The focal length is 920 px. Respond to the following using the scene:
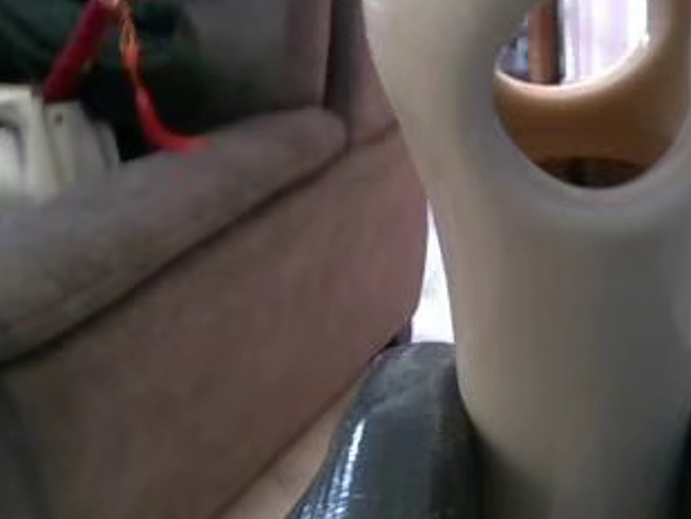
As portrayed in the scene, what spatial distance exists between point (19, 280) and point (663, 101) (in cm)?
94.4

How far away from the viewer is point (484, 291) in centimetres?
6.9

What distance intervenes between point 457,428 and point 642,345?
0.060ft

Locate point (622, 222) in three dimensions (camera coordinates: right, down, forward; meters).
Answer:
(0.019, -0.003, 0.061)

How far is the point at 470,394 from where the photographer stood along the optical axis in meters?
0.077

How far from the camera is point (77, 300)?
0.971 metres

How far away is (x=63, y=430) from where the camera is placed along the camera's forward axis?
97.6 centimetres

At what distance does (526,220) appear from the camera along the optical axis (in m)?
0.063

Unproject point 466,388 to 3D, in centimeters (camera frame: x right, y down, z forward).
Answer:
(1.0, 1.1, 7.8)

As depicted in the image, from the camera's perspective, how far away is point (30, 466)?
0.973m

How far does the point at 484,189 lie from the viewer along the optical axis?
63 mm

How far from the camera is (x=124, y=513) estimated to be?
1.066 metres

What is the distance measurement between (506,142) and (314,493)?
31mm

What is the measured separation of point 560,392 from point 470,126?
0.022m

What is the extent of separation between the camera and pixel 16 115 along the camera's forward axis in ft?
4.221

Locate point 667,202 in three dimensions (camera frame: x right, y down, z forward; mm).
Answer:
(22, -4, 61)

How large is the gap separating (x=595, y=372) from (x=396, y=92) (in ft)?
0.084
